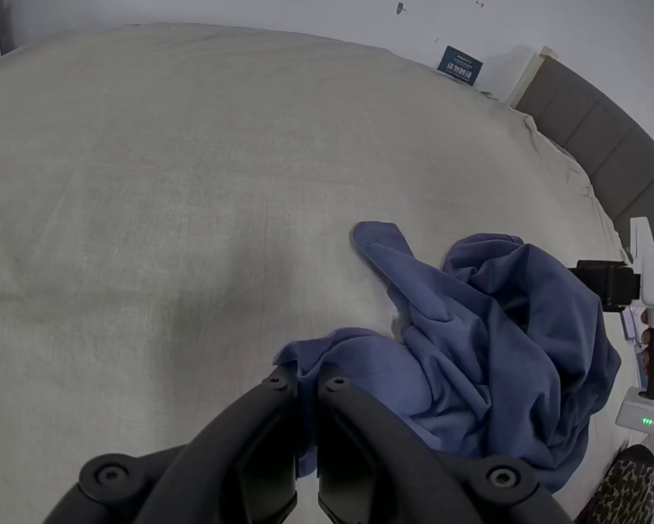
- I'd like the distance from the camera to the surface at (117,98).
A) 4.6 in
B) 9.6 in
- B)
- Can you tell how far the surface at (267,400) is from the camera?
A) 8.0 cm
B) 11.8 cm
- A)
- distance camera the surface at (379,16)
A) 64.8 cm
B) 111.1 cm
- A)
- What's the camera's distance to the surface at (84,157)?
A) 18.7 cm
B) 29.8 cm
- A)
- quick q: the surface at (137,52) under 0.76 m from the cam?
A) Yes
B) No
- A)
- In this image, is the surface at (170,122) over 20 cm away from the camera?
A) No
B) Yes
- B)
